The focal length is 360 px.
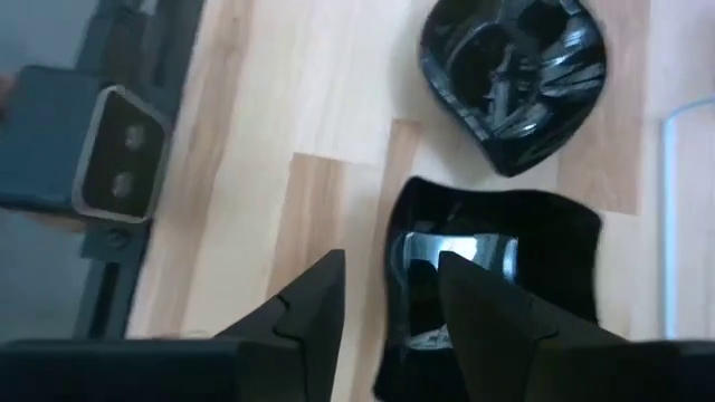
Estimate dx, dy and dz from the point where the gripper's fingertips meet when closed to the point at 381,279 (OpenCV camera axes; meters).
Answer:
(0.000, 0.019, 0.070)

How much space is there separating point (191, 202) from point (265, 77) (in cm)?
7.4

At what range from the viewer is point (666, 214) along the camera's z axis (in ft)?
0.622

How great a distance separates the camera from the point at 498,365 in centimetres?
7.0

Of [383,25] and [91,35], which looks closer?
[91,35]

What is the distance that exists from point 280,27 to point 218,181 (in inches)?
3.43

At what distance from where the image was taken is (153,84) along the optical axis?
0.557 ft

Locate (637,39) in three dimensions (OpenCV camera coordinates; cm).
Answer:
(15.4, -9.1, 19.9)

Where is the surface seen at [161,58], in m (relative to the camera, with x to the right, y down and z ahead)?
(-0.096, -0.070, 0.175)

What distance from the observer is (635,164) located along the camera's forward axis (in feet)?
0.629

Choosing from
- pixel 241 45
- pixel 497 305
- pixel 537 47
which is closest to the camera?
pixel 497 305

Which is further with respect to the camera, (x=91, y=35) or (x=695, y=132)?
(x=695, y=132)

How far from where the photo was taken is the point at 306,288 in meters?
0.078

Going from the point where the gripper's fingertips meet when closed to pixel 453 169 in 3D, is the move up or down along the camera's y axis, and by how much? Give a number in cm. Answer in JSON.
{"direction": "up", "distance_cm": 3.6}

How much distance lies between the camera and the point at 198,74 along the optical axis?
18.5 cm

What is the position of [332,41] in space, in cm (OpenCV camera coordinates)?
(-1.4, -8.5, 19.0)

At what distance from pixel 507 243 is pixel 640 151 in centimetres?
10.3

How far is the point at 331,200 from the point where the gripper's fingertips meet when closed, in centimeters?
8.0

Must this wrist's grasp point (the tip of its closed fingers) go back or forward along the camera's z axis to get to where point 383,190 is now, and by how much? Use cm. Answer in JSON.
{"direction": "forward", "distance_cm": 7.5}

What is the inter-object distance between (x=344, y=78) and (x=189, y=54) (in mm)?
81

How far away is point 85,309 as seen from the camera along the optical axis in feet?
0.555

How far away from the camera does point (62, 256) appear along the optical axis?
0.171m

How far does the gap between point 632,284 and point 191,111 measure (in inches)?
9.55

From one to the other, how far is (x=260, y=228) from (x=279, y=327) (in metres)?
0.123

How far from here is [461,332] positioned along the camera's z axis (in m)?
0.088

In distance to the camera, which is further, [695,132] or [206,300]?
[695,132]

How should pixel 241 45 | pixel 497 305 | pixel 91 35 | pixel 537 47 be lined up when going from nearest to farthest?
pixel 497 305 → pixel 91 35 → pixel 537 47 → pixel 241 45
